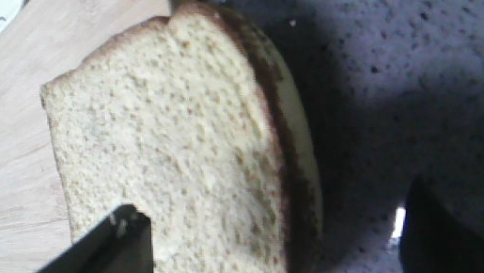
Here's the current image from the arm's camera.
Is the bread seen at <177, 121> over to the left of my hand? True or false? True.
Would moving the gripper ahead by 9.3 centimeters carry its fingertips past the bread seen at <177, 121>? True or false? True.
